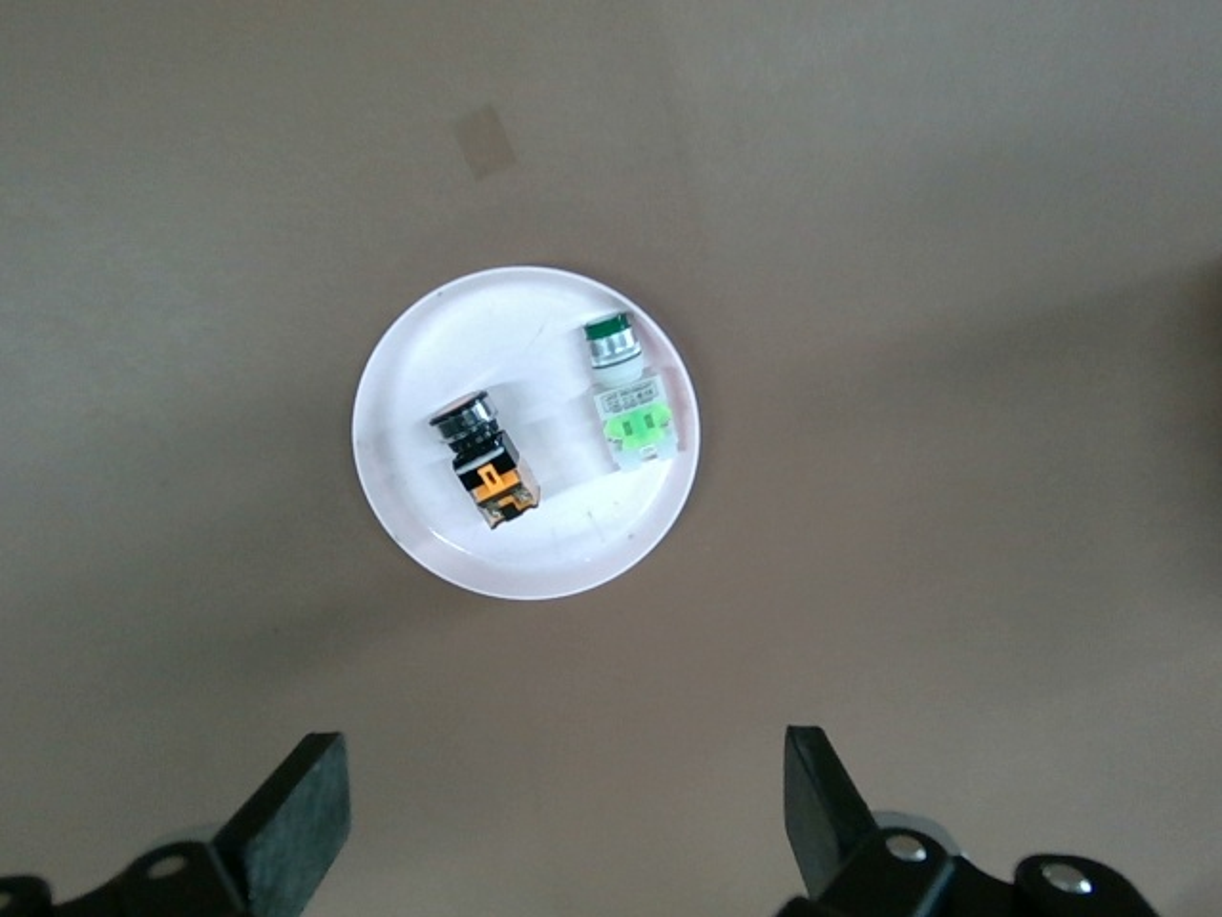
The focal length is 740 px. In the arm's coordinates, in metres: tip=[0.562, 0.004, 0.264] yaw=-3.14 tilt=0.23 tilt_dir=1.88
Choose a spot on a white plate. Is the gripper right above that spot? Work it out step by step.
White plate: at (499, 329)
Where the gripper would land: (565, 437)
Offset right in the picture: about -0.033 m
Offset up in the picture: about 0.061 m
Picture right, in the arm's axes = (cos(yaw), sin(yaw)) = (cos(-3.14), sin(-3.14)) = (-1.000, -0.002)
Picture up, in the arm's axes = (-sin(yaw), cos(yaw)) = (0.002, -1.000)
Move = offset right * picture right + offset up * picture up = -0.033 * (-1.000, -0.002) + 0.061 * (0.002, -1.000) = (0.033, -0.061) m
Goal = tip + move = (0.562, 0.004) + (0.033, -0.061) = (0.595, -0.057) m
Distance to move = sqrt(0.033^2 + (-0.061)^2) = 0.069 m
Lined up (within 0.02 m)? 0.069 >= 0.02, so no
